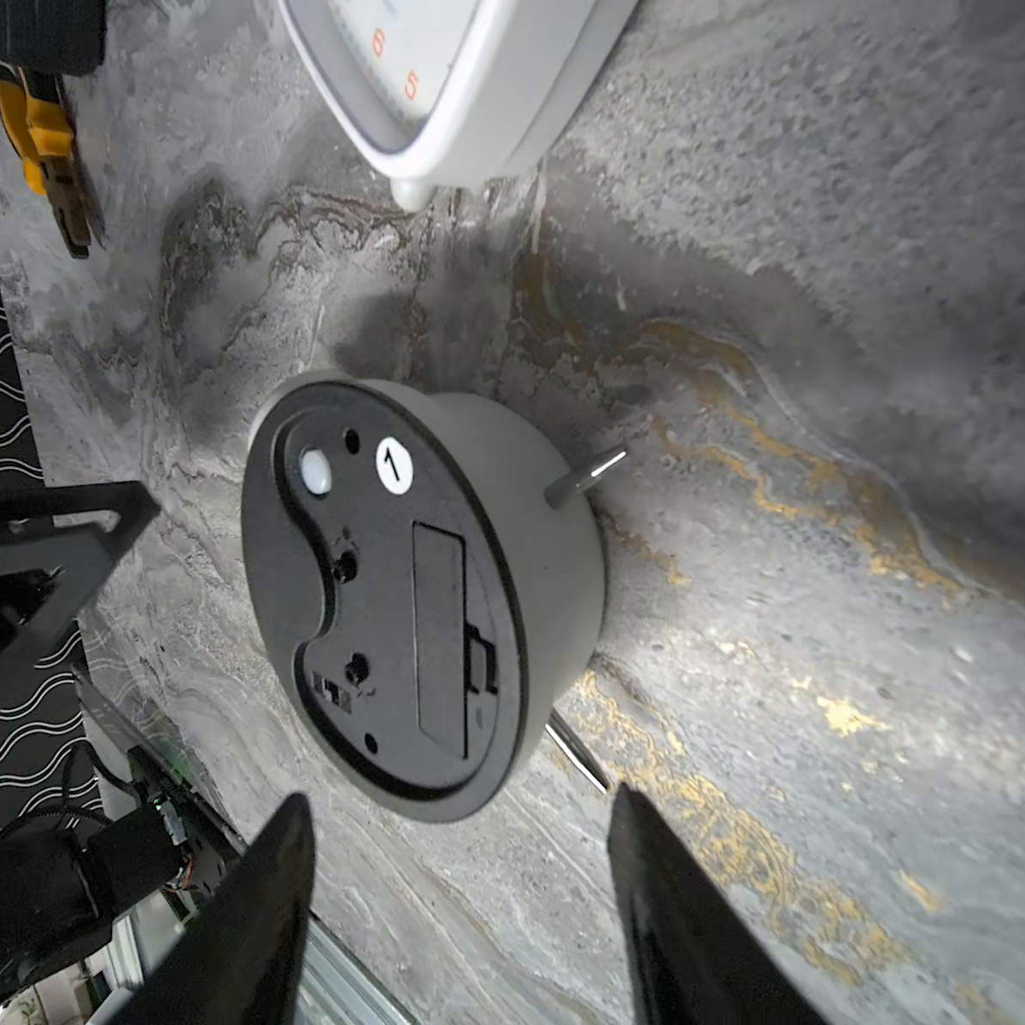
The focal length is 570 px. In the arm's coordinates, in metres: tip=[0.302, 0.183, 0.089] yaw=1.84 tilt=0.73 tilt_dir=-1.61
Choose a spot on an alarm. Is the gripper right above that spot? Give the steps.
Alarm: at (451, 83)
Spot straight below the gripper: (670, 636)
Gap right in the image ≈ -0.038 m
Gap up in the image ≈ 0.119 m
Image right, in the arm's axes = (cos(yaw), sin(yaw)) = (cos(1.84), sin(1.84)) = (-0.266, 0.964)
Image up, in the arm's axes = (-sin(yaw), cos(yaw)) = (-0.964, -0.266)
Move = gap right * image right + gap up * image up = -0.038 * (-0.266, 0.964) + 0.119 * (-0.964, -0.266) = (-0.105, -0.068) m
Target = tip + move = (0.302, 0.183) + (-0.105, -0.068) = (0.197, 0.115) m
Distance to move = sqrt((-0.105)^2 + (-0.068)^2) = 0.125 m
Lined up (within 0.02 m)? 0.125 >= 0.02, so no
